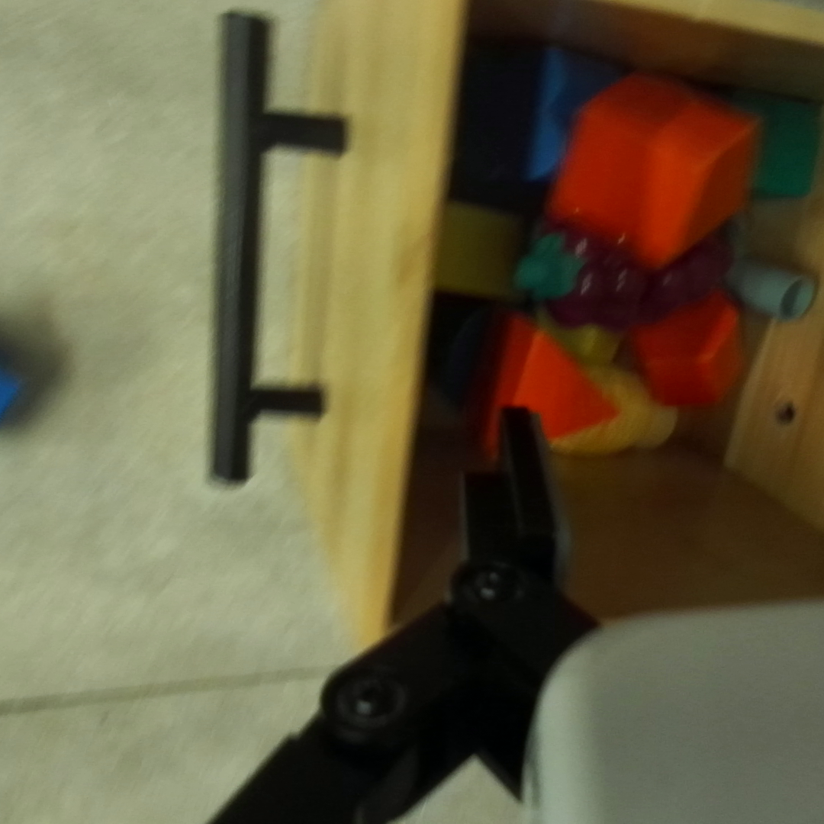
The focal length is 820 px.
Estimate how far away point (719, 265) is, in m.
0.272
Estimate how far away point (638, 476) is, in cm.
31.5
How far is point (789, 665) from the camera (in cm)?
7.5
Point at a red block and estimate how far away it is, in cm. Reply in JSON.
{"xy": [686, 347], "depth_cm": 29.1}
